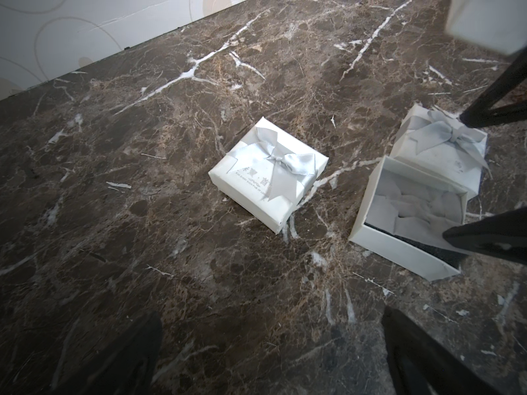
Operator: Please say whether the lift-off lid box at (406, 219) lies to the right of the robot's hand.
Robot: yes
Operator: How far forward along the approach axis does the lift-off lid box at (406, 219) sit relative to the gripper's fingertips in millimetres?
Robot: 77 millimeters
